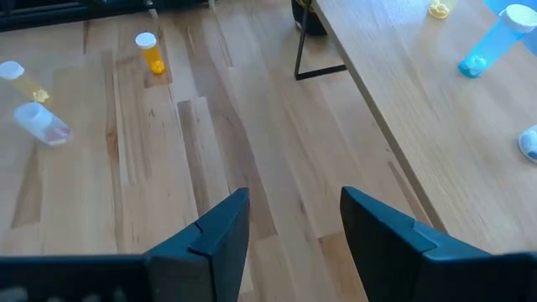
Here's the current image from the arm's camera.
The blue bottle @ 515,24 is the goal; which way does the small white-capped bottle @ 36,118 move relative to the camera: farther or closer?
closer
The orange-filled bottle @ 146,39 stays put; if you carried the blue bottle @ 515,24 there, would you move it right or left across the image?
left
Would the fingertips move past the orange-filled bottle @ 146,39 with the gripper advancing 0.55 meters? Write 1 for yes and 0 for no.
1
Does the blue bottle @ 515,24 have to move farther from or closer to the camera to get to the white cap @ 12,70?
farther
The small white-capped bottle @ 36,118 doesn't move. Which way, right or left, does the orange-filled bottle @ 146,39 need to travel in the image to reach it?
left
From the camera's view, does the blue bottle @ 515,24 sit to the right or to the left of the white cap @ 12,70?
right
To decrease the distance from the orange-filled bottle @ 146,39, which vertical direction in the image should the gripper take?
up
